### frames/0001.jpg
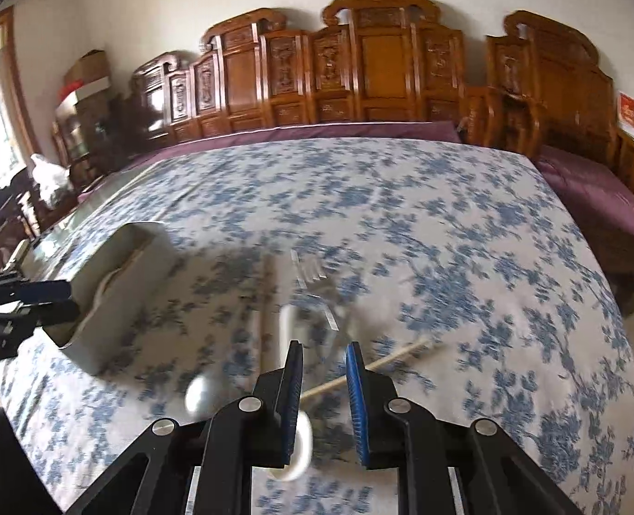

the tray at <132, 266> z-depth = 10.7 in.
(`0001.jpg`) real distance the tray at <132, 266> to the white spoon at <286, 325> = 7.5 in.
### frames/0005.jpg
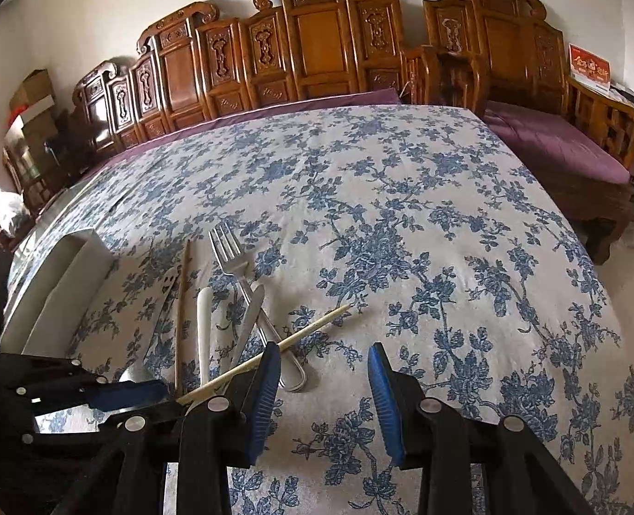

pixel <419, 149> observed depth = 14.5 in.
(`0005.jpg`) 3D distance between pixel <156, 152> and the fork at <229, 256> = 22.5 in.
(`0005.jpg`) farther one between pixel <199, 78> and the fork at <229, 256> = Pixel <199, 78>.
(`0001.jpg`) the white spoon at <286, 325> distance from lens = 9.7 in.
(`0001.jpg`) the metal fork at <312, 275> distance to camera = 11.5 in.
